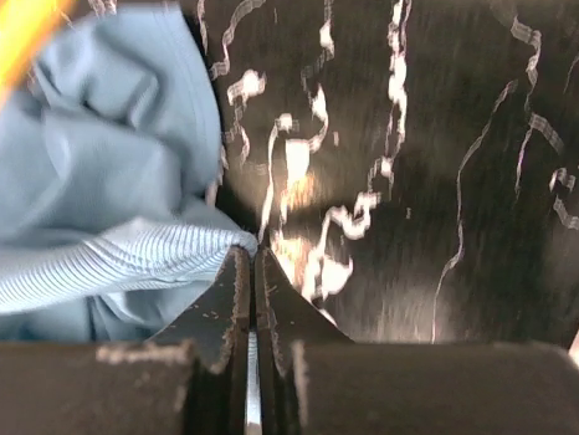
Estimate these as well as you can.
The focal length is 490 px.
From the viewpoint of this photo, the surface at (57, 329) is two hundred sixty millimetres away.
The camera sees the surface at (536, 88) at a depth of two hundred six millimetres.
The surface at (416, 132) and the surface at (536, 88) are fifty-one millimetres apart.
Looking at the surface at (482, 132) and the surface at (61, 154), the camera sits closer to the surface at (482, 132).
